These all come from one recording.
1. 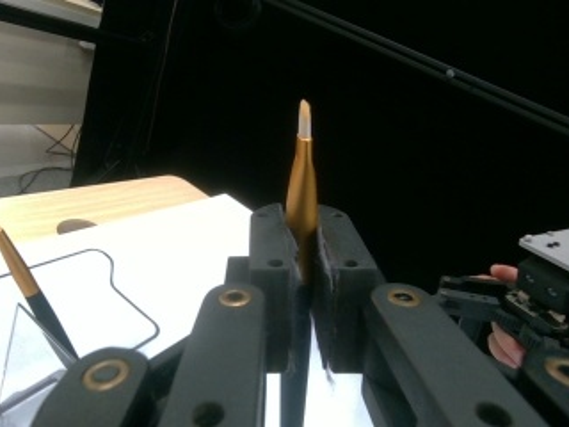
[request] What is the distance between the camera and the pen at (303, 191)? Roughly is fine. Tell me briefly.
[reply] 95 mm or so.
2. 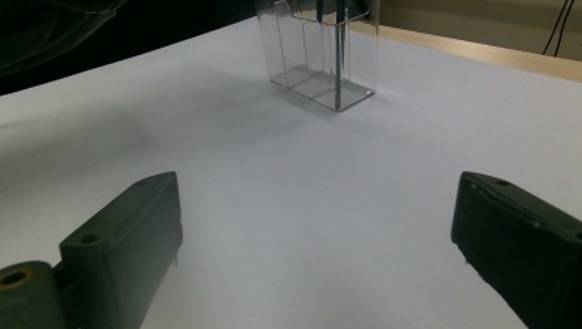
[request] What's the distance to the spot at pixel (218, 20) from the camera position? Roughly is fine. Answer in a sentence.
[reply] It's roughly 686 mm from the lens.
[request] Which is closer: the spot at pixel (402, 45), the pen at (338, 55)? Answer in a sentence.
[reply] It's the pen at (338, 55).
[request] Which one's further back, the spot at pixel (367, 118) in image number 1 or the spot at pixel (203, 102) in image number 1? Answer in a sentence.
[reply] The spot at pixel (203, 102) in image number 1 is the more distant one.
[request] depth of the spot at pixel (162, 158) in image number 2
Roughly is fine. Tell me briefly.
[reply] Somewhere near 301 mm.
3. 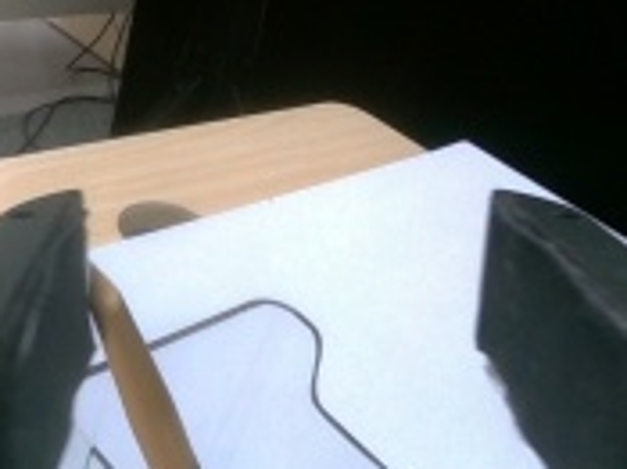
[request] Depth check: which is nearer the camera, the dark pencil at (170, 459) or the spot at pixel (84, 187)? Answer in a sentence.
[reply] The dark pencil at (170, 459) is closer.
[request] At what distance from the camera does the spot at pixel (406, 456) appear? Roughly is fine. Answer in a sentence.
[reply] That's 285 mm.
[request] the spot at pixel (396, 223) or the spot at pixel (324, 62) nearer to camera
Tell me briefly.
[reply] The spot at pixel (396, 223), it seems.
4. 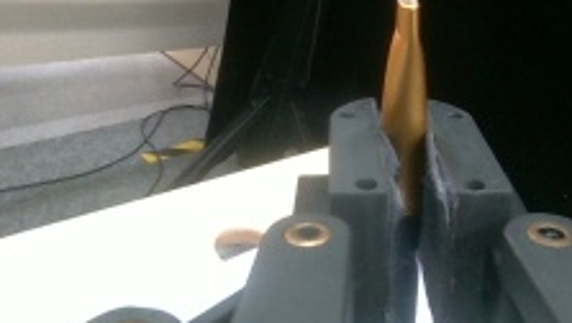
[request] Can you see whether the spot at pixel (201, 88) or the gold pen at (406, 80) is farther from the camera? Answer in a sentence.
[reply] The spot at pixel (201, 88) is more distant.
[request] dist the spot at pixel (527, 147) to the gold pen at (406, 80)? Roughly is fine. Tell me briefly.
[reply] About 1199 mm, straight-line.
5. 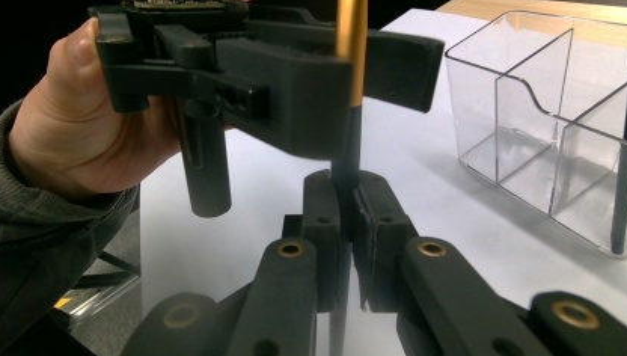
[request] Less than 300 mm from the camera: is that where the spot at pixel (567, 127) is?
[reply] yes
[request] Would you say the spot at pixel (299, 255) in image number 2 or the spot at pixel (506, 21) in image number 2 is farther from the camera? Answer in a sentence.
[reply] It's the spot at pixel (506, 21) in image number 2.
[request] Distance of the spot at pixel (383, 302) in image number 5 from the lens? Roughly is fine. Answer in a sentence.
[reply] I'd say 78 mm.
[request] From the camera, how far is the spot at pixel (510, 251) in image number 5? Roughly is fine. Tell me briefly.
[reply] 212 mm from the camera.
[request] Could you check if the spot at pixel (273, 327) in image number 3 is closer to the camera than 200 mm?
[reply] no
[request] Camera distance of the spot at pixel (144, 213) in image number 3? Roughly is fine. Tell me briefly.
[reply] 390 mm from the camera.
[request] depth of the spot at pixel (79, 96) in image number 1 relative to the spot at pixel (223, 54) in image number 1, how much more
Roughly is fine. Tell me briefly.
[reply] 322 mm more distance.
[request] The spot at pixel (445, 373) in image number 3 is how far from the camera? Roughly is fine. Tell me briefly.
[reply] Depth: 332 mm.
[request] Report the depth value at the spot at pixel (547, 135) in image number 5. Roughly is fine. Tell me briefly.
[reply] Close to 174 mm.
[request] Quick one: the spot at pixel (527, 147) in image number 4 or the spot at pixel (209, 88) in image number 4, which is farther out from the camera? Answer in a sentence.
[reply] The spot at pixel (209, 88) in image number 4 is further.
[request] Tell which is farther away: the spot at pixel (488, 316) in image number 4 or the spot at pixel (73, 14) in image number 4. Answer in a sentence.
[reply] The spot at pixel (73, 14) in image number 4 is more distant.
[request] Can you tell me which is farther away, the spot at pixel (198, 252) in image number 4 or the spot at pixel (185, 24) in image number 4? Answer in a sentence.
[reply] That would be the spot at pixel (185, 24) in image number 4.
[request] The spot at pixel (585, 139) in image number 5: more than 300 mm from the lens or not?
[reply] no
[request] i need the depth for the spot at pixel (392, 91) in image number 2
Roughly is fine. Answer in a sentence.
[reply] I'd estimate 343 mm.
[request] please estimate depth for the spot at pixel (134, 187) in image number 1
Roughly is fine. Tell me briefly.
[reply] Estimated at 553 mm.
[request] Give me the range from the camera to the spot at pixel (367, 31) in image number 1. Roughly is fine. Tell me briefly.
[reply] Roughly 1122 mm from the viewpoint.
